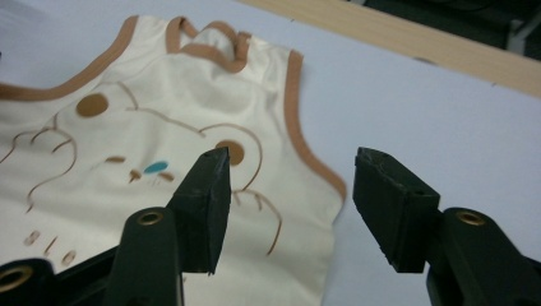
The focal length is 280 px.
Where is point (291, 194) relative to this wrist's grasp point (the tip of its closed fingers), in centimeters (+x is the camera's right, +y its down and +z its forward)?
(0.6, 2.3, 8.1)

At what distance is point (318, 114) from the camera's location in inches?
9.08

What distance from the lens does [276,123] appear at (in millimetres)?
224

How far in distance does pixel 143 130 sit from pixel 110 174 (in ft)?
0.134

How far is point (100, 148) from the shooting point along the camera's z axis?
0.679 ft

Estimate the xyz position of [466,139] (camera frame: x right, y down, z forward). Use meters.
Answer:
(0.160, -0.011, 0.225)

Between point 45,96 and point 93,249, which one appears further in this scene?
point 45,96

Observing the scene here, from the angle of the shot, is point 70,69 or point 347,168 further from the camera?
point 70,69

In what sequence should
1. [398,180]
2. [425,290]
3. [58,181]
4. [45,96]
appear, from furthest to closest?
[45,96] → [58,181] → [425,290] → [398,180]

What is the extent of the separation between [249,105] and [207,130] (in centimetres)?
4.2

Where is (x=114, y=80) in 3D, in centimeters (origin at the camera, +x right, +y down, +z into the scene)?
(-13.7, -6.3, 24.2)

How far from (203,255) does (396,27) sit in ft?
1.068

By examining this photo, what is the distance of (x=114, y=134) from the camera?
213 mm

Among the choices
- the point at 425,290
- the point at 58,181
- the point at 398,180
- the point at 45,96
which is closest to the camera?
the point at 398,180

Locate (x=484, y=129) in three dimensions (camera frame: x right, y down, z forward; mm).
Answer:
(180, -20, 232)

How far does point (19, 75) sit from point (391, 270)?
332 millimetres

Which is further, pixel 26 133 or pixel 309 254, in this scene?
pixel 26 133

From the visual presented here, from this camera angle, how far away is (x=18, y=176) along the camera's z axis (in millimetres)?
193

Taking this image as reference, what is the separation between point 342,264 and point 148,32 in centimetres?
27.4

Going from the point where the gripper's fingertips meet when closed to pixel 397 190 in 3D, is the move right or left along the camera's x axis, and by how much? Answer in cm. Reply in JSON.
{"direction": "right", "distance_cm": 2.5}

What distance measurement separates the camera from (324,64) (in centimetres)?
26.1

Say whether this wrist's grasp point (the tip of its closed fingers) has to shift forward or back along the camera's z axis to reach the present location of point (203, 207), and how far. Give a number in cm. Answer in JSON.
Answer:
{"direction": "back", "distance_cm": 4.3}

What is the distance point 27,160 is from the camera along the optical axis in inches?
7.86

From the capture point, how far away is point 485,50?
28.5cm

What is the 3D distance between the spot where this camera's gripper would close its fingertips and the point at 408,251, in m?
0.053

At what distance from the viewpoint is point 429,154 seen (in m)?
0.216

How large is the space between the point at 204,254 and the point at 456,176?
0.685ft
